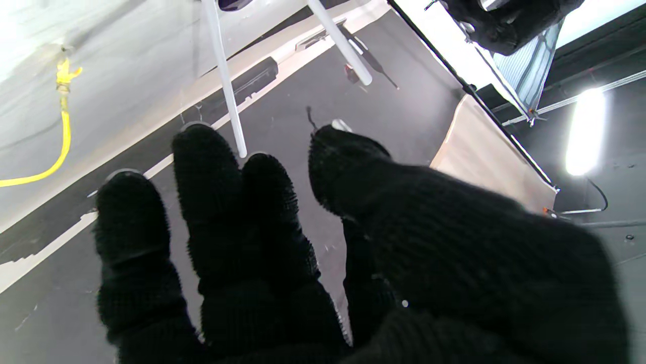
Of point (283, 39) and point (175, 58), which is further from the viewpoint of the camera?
point (283, 39)

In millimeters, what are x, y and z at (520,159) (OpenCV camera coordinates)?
(779, -93, 1064)

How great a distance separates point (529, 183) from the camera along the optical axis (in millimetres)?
1041

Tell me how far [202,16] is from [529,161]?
4.079 ft

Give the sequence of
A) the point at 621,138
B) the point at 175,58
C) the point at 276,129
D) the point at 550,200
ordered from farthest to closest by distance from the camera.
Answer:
1. the point at 621,138
2. the point at 550,200
3. the point at 276,129
4. the point at 175,58

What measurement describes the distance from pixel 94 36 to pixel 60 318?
0.399 meters

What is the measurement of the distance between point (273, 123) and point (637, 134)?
350.7cm

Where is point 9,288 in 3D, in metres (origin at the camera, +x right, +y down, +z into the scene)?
(-0.432, 0.146, 0.374)

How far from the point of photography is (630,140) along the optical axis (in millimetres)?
2466

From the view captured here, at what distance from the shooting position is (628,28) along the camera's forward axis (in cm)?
255.7

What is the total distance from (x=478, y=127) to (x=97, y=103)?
1.077 m

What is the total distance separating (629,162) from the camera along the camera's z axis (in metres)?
2.414

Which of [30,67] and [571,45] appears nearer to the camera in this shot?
[30,67]

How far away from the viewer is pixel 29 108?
0.247m

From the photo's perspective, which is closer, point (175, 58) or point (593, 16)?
point (175, 58)

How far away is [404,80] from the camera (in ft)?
2.856

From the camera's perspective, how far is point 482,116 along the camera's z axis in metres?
1.032

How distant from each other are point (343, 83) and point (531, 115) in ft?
4.487

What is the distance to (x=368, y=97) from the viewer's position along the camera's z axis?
2.506 feet

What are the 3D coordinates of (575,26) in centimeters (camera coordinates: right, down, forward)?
(269.7, -165.2, 284.1)

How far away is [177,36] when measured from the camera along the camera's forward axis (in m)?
0.349

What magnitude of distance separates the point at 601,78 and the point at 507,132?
2.975 meters

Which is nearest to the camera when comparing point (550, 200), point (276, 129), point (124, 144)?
point (124, 144)
